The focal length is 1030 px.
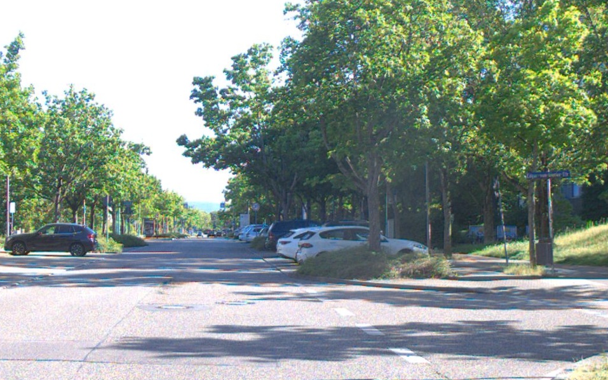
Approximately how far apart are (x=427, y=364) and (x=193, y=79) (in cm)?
5546

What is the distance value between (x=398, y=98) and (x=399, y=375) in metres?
19.4

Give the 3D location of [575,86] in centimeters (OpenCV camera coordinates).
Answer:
(897, -326, 3472)

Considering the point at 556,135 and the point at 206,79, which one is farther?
the point at 206,79

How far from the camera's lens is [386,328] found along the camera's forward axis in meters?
15.5

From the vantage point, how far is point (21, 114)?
150 ft

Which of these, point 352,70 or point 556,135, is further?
point 556,135

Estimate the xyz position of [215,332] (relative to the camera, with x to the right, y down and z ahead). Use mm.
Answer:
(-1254, 1913, 14380)

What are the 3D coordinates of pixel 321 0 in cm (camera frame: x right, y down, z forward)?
(53, -567, 3260)

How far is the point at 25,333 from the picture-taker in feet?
46.0

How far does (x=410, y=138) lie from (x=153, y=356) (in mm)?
23607

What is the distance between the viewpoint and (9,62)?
46726 mm

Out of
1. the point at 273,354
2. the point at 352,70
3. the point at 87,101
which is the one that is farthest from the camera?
the point at 87,101

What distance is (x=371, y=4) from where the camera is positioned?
28.2 metres

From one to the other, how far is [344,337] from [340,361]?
2381 mm

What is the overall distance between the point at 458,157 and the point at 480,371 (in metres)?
37.8

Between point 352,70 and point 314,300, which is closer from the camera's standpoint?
point 314,300

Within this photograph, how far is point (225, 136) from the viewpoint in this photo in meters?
69.9

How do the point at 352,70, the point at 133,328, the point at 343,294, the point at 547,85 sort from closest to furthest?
the point at 133,328 < the point at 343,294 < the point at 352,70 < the point at 547,85

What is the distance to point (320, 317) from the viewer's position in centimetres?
1704

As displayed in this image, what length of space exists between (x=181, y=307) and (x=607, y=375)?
383 inches

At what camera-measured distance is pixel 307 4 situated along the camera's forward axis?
107 ft

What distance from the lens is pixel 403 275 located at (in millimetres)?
28736
